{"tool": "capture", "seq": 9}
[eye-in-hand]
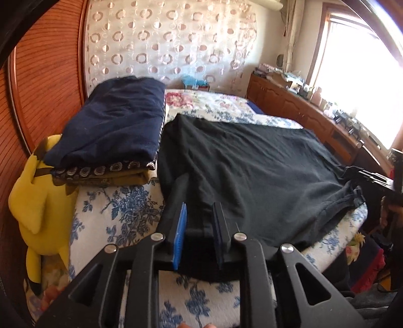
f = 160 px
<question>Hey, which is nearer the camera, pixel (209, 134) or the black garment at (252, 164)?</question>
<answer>The black garment at (252, 164).</answer>
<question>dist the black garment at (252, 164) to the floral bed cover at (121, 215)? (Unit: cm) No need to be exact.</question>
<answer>Approx. 23 cm.</answer>
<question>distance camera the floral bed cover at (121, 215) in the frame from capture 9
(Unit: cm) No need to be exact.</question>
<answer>Approx. 17 cm.</answer>
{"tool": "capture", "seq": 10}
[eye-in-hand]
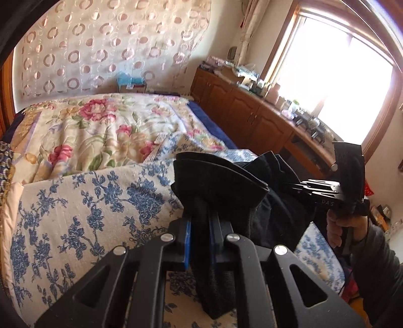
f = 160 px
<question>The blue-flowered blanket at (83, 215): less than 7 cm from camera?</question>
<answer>No.</answer>
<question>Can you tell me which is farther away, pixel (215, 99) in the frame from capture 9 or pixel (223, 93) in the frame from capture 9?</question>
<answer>Pixel (223, 93) in the frame from capture 9.</answer>
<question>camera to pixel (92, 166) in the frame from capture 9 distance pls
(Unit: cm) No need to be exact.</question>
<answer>Approx. 16 cm.</answer>
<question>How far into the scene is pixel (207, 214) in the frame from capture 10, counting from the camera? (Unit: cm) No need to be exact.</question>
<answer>Approx. 10 cm.</answer>
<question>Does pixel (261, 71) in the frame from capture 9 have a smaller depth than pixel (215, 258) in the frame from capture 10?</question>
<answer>No.</answer>
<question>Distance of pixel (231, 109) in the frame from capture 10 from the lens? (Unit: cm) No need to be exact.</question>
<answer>Approx. 152 cm.</answer>
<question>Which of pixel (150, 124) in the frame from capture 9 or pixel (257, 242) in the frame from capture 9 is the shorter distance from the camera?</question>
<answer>Pixel (257, 242) in the frame from capture 9.</answer>
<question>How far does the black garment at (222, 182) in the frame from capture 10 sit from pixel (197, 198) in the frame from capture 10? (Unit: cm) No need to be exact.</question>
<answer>Approx. 2 cm.</answer>
